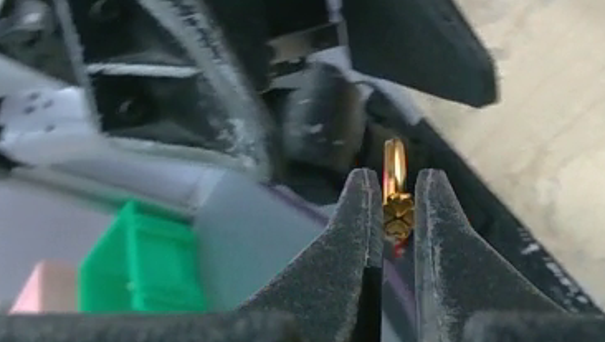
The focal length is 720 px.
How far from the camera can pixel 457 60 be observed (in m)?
0.195

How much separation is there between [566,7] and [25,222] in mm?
666

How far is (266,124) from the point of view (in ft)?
0.549

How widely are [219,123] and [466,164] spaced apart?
385 millimetres

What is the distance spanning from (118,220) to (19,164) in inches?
11.04

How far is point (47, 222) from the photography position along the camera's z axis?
90.1cm

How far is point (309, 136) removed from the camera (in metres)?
0.486

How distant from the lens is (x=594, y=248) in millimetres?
430

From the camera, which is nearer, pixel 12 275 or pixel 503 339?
pixel 503 339

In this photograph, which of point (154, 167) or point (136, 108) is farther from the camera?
point (154, 167)

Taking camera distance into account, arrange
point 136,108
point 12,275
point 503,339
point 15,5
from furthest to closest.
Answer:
point 12,275 → point 15,5 → point 136,108 → point 503,339

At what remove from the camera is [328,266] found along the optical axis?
0.094 metres

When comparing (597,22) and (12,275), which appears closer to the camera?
(597,22)

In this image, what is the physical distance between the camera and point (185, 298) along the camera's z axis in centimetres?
77.2

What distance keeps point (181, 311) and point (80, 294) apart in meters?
0.177

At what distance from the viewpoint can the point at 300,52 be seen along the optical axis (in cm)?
25.6

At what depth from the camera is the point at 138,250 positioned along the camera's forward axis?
0.788 metres

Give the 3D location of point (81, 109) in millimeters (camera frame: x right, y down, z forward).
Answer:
(-153, -44, 531)

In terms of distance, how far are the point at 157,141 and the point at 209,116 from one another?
1.08 inches

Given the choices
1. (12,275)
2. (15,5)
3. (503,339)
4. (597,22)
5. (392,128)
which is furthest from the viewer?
(12,275)

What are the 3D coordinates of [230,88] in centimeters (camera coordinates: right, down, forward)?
(-1.6, -2.0, 17.1)

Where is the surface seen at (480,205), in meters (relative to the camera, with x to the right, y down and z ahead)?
(0.128, 0.025, 0.509)

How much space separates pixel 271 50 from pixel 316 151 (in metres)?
0.246
